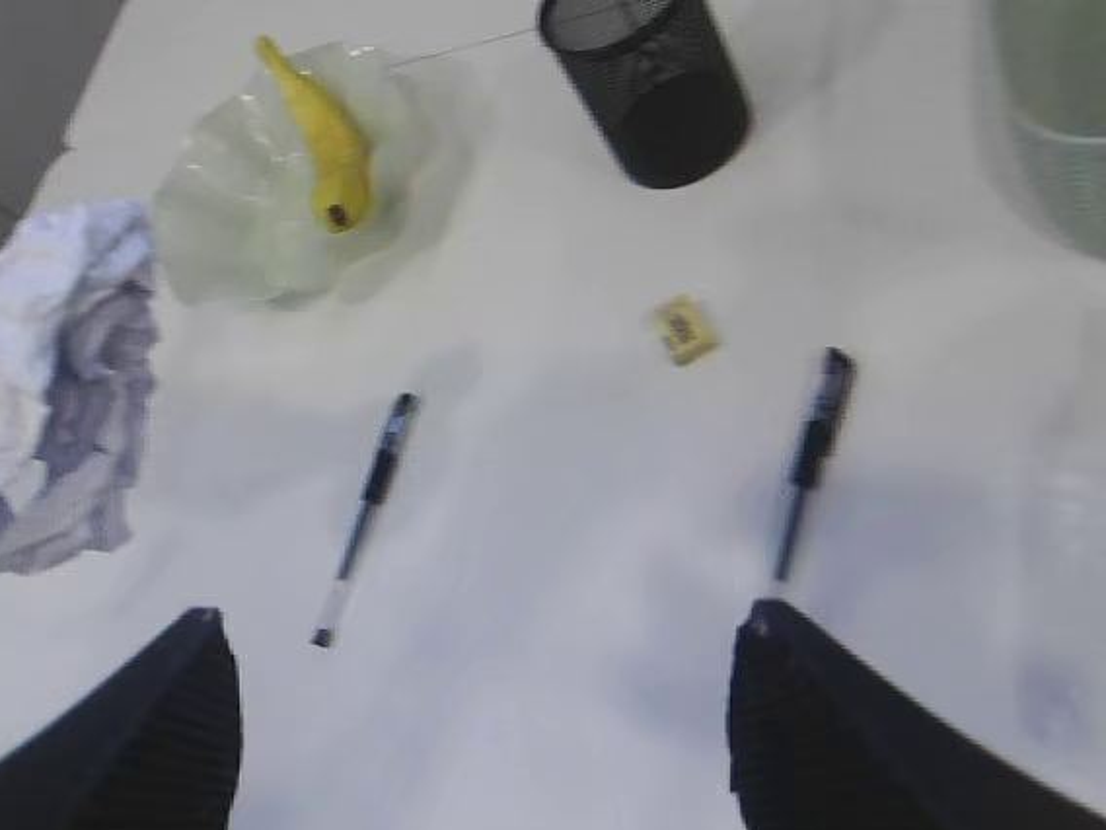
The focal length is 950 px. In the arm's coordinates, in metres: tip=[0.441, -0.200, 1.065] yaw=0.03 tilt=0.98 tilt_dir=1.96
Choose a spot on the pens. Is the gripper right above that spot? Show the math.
Pens: pixel (368, 511)
Going straight down, the gripper lands at: (834, 815)
Error right in the image ~ -0.226 m
Error up in the image ~ 0.175 m
Image right, in the arm's axes = (cos(yaw), sin(yaw)) = (cos(0.03), sin(0.03)) = (1.000, 0.030)
Image up, in the arm's axes = (-sin(yaw), cos(yaw)) = (-0.030, 1.000)
Move = error right * image right + error up * image up = -0.226 * (1.000, 0.030) + 0.175 * (-0.030, 1.000) = (-0.231, 0.168) m
New position = tip + move = (0.441, -0.200) + (-0.231, 0.168) = (0.210, -0.032) m
Distance to move = sqrt((-0.231)**2 + 0.168**2) = 0.286 m
Lined up (within 0.02 m)? 0.286 >= 0.02, so no
